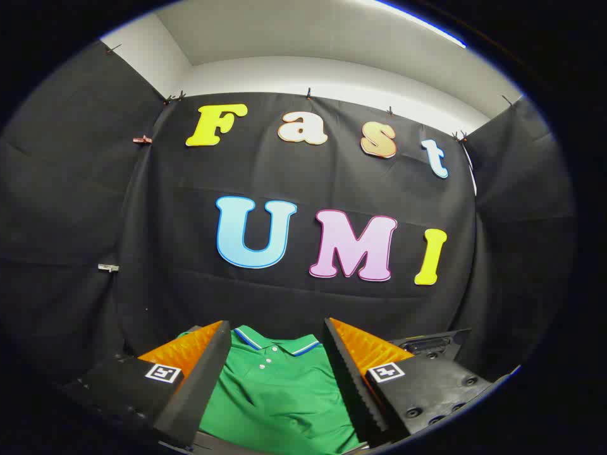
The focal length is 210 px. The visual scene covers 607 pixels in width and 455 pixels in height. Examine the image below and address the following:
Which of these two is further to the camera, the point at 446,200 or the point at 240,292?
the point at 446,200

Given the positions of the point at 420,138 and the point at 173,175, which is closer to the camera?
the point at 173,175

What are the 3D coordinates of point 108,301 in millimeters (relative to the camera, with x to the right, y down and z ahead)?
(-882, 383, 566)

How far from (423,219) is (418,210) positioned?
0.175 feet

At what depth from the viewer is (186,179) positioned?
800mm

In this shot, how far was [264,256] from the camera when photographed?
0.793m

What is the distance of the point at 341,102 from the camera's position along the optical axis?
0.951m

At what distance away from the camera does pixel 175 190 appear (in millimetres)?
788

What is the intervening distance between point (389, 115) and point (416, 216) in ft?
2.244

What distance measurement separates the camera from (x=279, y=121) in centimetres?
89.3

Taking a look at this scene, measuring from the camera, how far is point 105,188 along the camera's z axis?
1.857ft

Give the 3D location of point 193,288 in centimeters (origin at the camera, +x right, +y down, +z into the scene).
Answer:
(-45.5, 29.1, 74.0)

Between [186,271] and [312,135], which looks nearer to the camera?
[186,271]

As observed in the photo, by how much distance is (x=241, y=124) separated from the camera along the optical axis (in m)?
0.864

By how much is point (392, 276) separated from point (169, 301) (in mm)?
995

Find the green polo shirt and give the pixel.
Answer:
[274, 392]

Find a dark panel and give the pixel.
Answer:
[429,344]

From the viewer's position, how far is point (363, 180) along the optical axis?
0.885 m

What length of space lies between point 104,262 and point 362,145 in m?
1.364
